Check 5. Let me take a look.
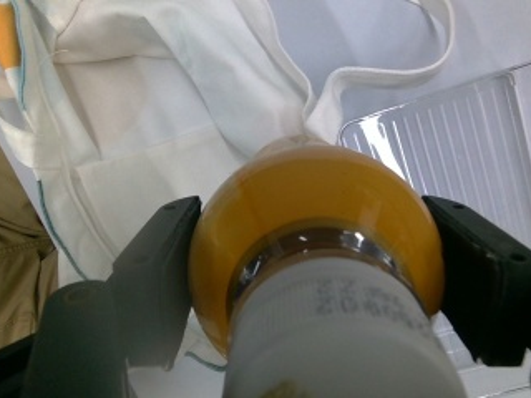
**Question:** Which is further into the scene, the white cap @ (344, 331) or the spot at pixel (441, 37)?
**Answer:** the spot at pixel (441, 37)

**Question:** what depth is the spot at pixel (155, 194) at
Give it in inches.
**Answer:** 12.7 inches

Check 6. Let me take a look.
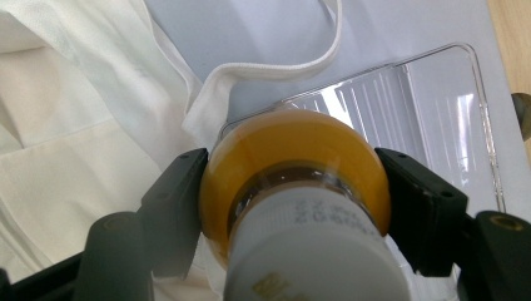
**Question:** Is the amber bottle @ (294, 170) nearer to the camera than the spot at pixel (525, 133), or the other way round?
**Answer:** the amber bottle @ (294, 170)

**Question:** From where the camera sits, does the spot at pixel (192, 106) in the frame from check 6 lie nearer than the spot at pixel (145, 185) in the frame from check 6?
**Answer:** yes

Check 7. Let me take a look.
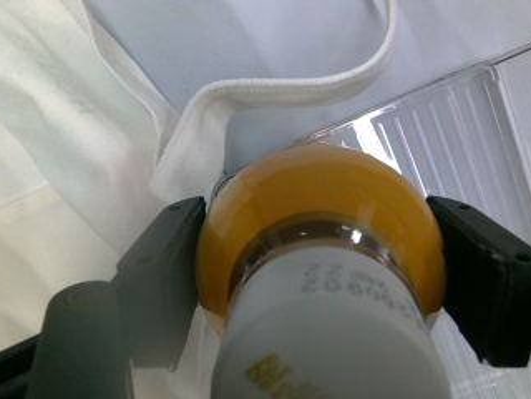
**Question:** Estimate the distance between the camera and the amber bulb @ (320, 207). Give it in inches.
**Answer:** 3.0 inches

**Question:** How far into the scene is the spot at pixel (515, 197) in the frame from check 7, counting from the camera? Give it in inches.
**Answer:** 8.0 inches

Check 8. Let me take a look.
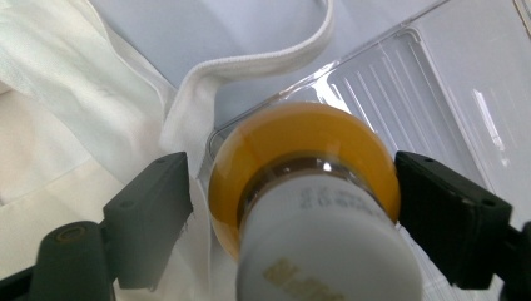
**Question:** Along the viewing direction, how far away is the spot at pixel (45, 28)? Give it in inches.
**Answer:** 6.6 inches

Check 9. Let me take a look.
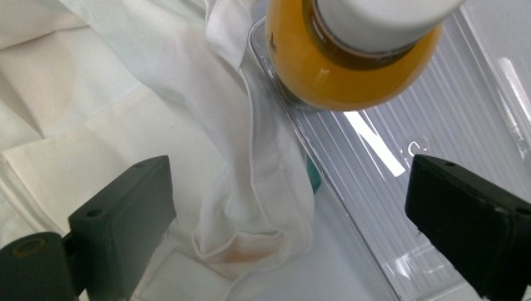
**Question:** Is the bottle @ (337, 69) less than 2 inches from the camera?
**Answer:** no

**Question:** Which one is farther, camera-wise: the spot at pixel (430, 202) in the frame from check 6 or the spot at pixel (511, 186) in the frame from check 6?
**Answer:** the spot at pixel (511, 186) in the frame from check 6

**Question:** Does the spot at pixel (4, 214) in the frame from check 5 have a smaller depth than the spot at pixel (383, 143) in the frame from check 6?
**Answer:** no

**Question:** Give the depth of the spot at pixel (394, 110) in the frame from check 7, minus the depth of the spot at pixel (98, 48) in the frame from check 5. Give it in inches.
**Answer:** -3.4 inches

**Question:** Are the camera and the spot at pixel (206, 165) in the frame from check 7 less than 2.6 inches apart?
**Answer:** no

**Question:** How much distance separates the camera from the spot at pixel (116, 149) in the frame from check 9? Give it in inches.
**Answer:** 9.3 inches

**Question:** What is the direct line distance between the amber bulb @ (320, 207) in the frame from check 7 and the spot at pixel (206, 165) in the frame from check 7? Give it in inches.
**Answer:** 2.8 inches

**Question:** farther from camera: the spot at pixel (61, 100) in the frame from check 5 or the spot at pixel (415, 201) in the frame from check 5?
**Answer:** the spot at pixel (61, 100) in the frame from check 5

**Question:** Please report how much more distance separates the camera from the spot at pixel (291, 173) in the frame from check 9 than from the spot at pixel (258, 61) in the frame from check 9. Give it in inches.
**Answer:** 0.9 inches

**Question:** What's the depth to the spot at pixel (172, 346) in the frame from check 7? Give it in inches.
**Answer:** 3.1 inches

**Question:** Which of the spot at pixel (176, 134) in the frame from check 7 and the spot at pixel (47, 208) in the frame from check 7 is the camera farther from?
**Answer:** the spot at pixel (47, 208) in the frame from check 7

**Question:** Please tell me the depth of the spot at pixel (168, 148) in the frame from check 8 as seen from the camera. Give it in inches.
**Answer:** 5.1 inches

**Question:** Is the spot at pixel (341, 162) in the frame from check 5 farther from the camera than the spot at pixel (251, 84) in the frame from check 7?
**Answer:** no

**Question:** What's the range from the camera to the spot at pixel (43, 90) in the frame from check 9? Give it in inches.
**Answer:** 9.3 inches

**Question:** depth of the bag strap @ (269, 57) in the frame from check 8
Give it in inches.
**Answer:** 5.8 inches

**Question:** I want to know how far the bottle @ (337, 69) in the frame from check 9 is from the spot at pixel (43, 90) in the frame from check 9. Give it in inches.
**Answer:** 10.4 inches

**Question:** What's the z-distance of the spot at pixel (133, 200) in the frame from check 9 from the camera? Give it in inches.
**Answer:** 2.8 inches

